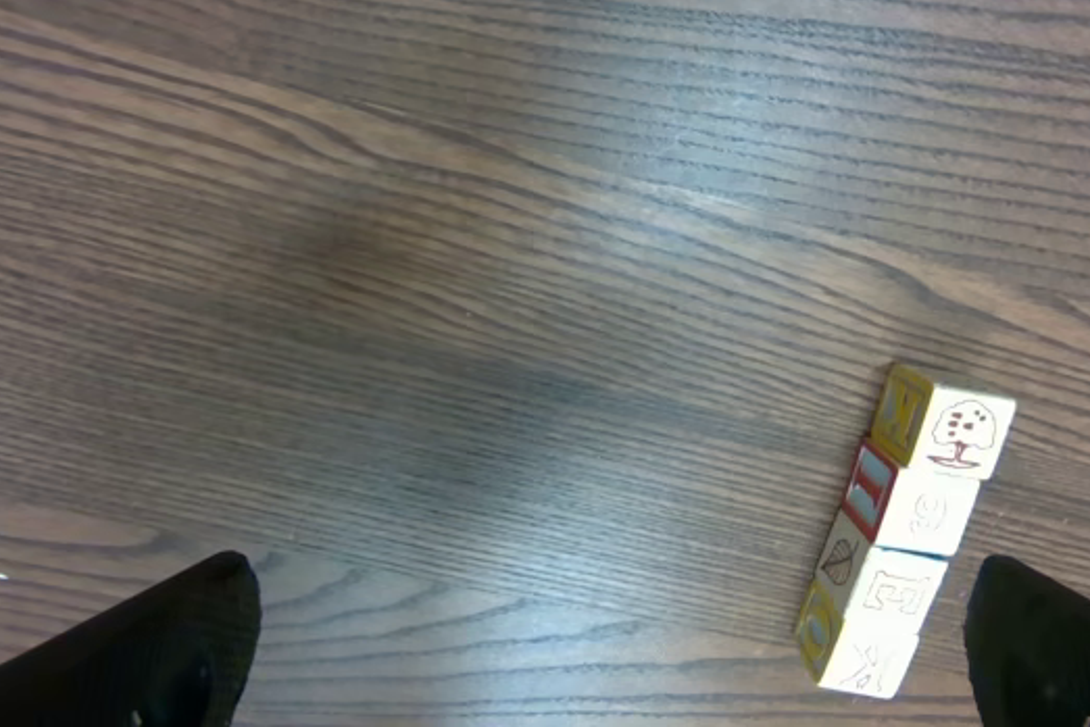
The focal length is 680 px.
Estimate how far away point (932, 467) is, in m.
0.226
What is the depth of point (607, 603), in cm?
26.5
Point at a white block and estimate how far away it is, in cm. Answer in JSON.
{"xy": [880, 582], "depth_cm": 23.6}
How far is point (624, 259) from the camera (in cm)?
23.1
